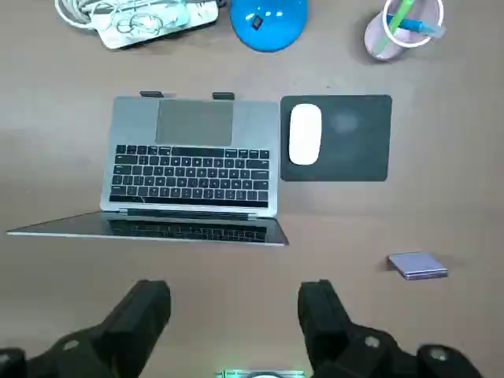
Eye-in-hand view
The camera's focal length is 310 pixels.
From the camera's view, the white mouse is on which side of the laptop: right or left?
right
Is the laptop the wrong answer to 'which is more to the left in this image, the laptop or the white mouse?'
no
